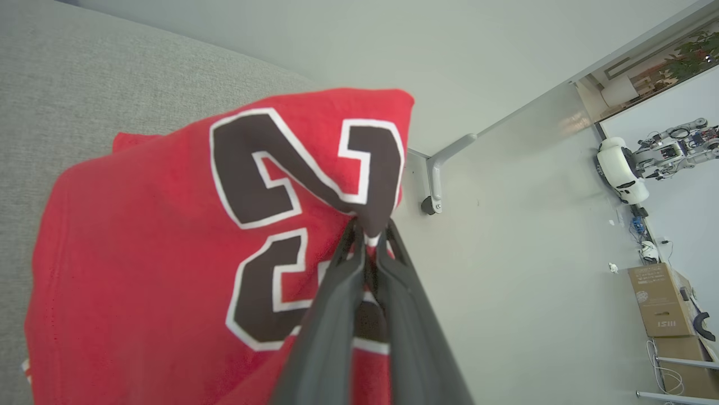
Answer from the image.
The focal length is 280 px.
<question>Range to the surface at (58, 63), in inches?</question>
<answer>7.9 inches</answer>
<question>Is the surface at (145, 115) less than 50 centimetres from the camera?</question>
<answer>Yep</answer>
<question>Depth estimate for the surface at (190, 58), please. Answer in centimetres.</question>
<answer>27.6 centimetres</answer>
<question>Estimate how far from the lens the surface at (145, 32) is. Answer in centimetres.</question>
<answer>25.9 centimetres</answer>
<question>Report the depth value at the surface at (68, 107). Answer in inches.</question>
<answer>7.7 inches</answer>
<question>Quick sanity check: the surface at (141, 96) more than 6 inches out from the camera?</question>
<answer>Yep</answer>
